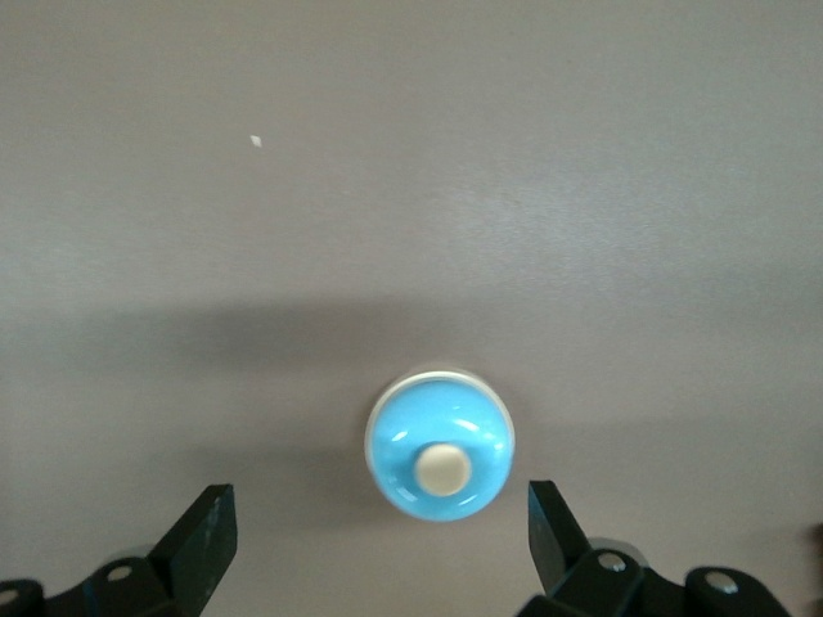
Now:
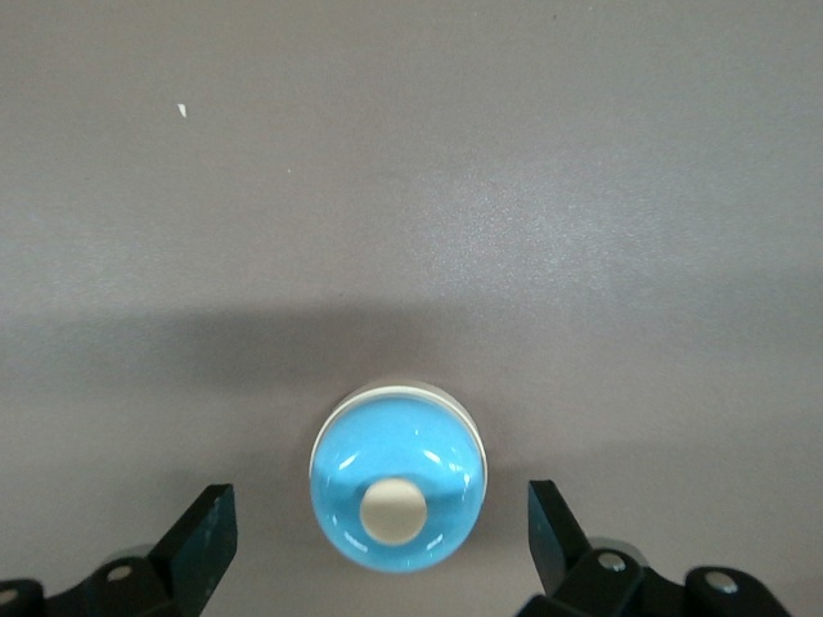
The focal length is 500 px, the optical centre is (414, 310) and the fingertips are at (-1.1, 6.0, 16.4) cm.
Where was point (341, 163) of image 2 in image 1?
[389, 186]
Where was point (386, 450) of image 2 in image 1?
[434, 422]
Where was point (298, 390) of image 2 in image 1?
[349, 375]
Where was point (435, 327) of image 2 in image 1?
[468, 322]
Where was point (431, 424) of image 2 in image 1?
[468, 402]
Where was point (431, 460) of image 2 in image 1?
[470, 430]
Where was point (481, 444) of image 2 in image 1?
[509, 417]
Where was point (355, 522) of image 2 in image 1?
[410, 480]
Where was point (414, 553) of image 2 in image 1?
[458, 503]
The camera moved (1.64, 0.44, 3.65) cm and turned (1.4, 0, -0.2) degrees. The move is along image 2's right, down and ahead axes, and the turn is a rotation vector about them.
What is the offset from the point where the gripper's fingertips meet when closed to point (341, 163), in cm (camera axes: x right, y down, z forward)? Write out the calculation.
Match in image 1: (389, 186)
Lens distortion: small
Without the rotation = (389, 186) rotated by (-1.4, 0, 0.2) degrees = (390, 199)
Parallax in x = 390 - 341 = 49 px
Pixels from centre = 390 - 414 = -24 px
Depth = (focal length * move right - pixels from centre * move ahead) / parallax = (500 * 1.64 - (-24) * 3.65) / 49 = (820 - (-87.6)) / 49 = 907.6 / 49 = 18.5 cm
Right of the camera = (x - centre x) * depth / focal length = (341 - 414) * 18.5 / 500 = -2.7 cm
Down from the camera = (y - centre y) * depth / focal length = (163 - 310) * 18.5 / 500 = -5.4 cm
From the fingertips = (right, down, depth) - fingertips = (-2.7, -5.4, 18.5) - (-1.1, 6.0, 16.4) = (-1.6, -11.4, 2.1) cm
Between the fingers? no
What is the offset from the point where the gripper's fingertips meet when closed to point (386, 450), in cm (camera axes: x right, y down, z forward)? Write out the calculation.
Match in image 1: (434, 422)
Lens distortion: small
Without the rotation = (434, 422) rotated by (-1.4, 0, 0.2) degrees = (434, 435)
Parallax in x = 434 - 386 = 48 px
Pixels from centre = 434 - 414 = 20 px
Depth = (focal length * move right - pixels from centre * move ahead) / parallax = (500 * 1.64 - 20 * 3.65) / 48 = (820 - 73) / 48 = 747 / 48 = 15.6 cm
Right of the camera = (x - centre x) * depth / focal length = (386 - 414) * 15.6 / 500 = -0.9 cm
Down from the camera = (y - centre y) * depth / focal length = (450 - 310) * 15.6 / 500 = 4.4 cm
From the fingertips = (right, down, depth) - fingertips = (-0.9, 4.4, 15.6) - (-1.1, 6.0, 16.4) = (0.2, -1.6, -0.8) cm
Between the fingers? maybe
